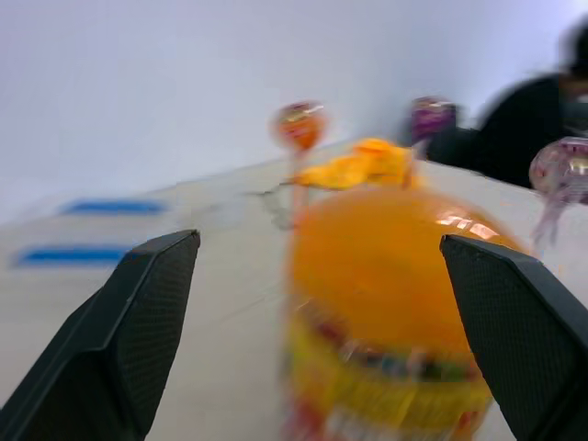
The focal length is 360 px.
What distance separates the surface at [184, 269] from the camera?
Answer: about 9.0 cm
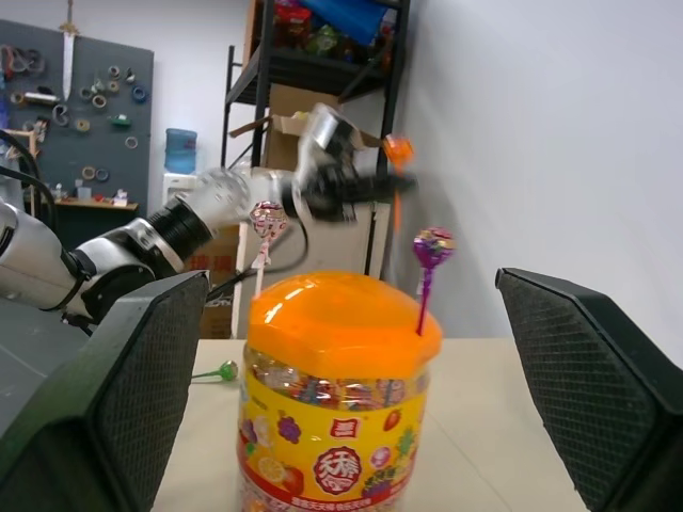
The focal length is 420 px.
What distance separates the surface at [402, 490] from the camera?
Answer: about 31.9 cm
